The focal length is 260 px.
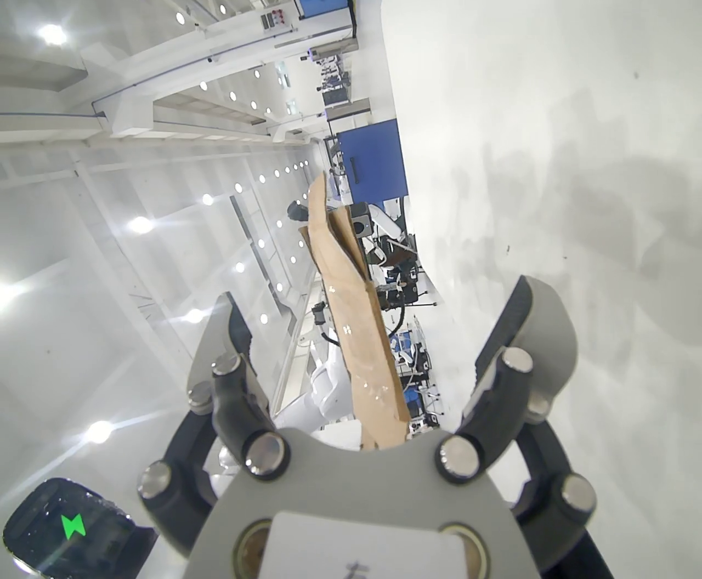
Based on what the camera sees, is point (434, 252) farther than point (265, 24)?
No

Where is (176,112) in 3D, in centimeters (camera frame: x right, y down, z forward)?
(-376.1, -329.0, 512.5)

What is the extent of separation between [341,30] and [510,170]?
5891 mm

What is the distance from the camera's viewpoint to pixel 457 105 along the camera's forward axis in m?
0.306

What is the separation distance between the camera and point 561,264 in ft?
0.643

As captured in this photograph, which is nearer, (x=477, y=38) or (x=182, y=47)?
(x=477, y=38)

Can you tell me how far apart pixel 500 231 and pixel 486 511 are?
10.86 inches

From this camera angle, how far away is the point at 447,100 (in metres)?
0.330

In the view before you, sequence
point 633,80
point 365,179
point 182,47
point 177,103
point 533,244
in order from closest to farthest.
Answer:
point 633,80
point 533,244
point 365,179
point 182,47
point 177,103

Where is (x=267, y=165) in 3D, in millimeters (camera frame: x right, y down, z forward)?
(-2456, -2927, 7083)

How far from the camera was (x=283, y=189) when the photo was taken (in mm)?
7398

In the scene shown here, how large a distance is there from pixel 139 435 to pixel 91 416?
2.177 ft

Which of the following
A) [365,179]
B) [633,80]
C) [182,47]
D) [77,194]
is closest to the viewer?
[633,80]

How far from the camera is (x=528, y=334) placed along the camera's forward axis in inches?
3.02

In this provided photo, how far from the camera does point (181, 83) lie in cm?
434.3

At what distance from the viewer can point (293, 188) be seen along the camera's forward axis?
734.5cm

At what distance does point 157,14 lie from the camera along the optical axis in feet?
14.149

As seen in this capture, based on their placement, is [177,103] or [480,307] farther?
[177,103]

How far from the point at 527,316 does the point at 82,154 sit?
5720mm

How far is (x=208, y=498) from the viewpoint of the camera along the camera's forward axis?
2.42 inches

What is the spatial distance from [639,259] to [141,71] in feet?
21.032

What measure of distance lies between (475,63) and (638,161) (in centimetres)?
19.6

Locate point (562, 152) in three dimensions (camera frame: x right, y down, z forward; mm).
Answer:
(136, -80, 171)
